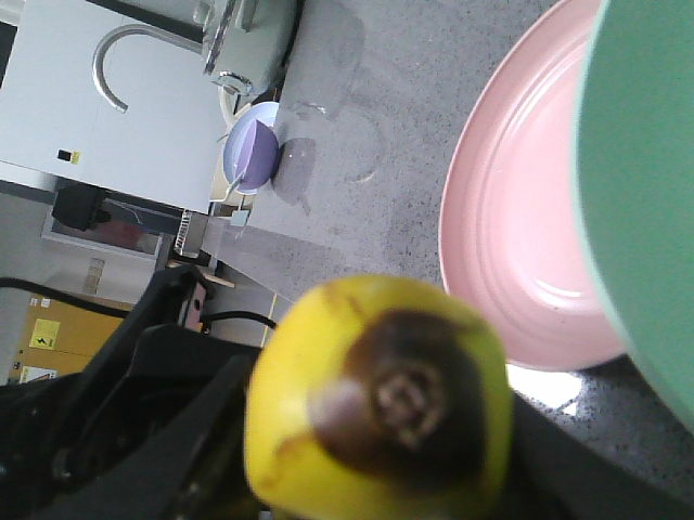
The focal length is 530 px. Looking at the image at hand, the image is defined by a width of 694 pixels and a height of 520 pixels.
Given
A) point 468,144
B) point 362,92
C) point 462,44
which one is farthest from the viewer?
point 362,92

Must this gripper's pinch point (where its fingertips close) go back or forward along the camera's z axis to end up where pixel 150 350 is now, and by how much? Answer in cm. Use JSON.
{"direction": "forward", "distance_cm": 5.3}

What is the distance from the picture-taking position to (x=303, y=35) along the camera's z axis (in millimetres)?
1028

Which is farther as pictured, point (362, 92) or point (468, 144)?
point (362, 92)

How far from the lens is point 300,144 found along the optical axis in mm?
834

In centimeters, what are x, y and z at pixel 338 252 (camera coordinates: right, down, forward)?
(-0.5, 0.6, 56.8)

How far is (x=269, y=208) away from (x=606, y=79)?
0.784 metres

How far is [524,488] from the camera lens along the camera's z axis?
2.61 inches

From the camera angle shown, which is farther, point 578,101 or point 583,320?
point 583,320

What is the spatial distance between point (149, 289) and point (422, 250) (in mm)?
224

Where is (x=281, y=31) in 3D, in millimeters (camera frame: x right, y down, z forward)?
(-129, -448, 1115)

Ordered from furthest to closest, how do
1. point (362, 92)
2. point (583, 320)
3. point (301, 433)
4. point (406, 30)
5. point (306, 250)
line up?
point (306, 250), point (362, 92), point (406, 30), point (583, 320), point (301, 433)

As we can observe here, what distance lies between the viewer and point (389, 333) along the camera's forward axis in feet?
0.243

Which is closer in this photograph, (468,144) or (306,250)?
(468,144)

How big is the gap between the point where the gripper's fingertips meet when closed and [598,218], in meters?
0.080

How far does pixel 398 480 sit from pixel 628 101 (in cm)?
13.9

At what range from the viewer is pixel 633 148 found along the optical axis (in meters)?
0.155

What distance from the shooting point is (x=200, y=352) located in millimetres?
171

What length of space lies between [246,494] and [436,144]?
1.290ft

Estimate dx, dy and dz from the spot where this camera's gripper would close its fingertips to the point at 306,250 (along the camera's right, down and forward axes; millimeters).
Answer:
(-50, -28, 558)

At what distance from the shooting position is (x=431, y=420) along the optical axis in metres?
0.070

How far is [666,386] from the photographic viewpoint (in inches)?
4.34

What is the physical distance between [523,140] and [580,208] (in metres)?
0.195

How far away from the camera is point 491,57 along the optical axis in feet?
1.290

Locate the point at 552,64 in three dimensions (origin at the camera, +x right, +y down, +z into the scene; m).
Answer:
(0.119, -0.105, 0.307)

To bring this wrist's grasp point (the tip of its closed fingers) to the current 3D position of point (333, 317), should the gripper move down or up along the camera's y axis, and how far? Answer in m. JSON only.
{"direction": "up", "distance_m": 0.022}

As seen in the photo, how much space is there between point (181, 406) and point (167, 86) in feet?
5.423
